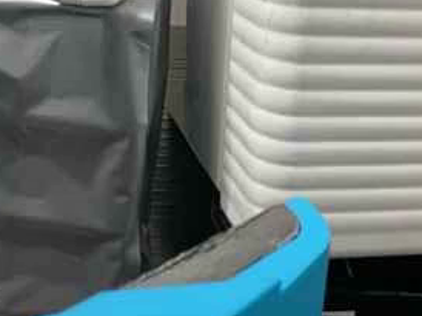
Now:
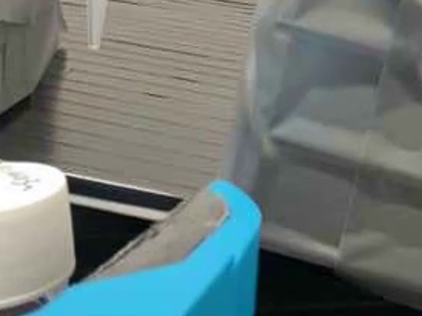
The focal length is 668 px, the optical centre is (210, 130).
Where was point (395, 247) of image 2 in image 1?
[45, 287]
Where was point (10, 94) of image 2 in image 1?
out of view
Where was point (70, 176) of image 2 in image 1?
out of view
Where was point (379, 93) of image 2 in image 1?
out of view
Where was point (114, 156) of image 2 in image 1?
out of view
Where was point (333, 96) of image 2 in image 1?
out of view
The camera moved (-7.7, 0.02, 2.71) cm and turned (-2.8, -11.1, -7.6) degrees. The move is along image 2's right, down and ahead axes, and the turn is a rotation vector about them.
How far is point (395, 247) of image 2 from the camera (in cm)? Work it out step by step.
In image 1: (45, 287)
Lens distortion: small
With the camera's turn undone = (45, 287) rotated by (2.8, 11.1, 7.6) degrees = (162, 235)
Parallax in x = 162 - 395 = -233 px
Pixels from centre = 162 - 210 = -48 px
Depth = (focal length · move right - pixels from centre · move ahead) / parallax = (668 · (-7.7) - (-48) · 2.71) / (-233) = (-5143.6 - (-130.08)) / (-233) = -5013.52 / (-233) = 21.5 cm
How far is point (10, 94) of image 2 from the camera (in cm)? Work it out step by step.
In image 1: out of view, so can't triangulate
Depth by eye ≈ 31.6 cm
